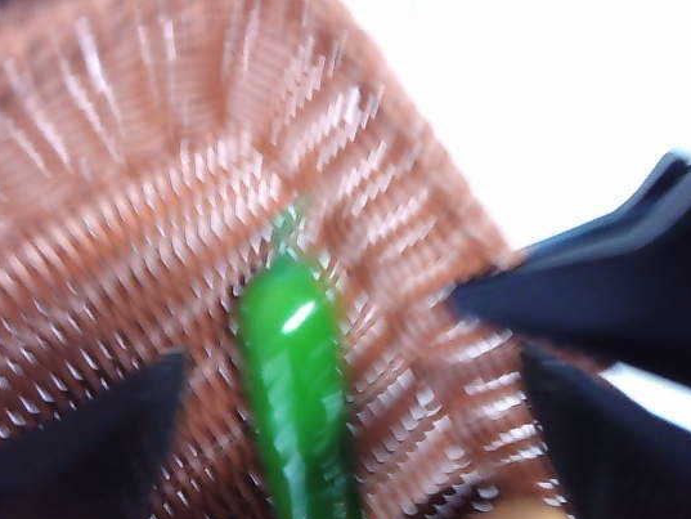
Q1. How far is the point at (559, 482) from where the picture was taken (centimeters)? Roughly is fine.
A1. 9 cm

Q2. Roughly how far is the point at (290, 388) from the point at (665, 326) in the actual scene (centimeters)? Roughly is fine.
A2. 11 cm

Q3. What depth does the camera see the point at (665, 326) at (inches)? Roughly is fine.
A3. 6 in

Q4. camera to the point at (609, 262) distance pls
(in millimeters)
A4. 157 mm

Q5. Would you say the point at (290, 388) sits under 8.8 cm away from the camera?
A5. No

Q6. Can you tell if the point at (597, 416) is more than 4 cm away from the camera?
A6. Yes

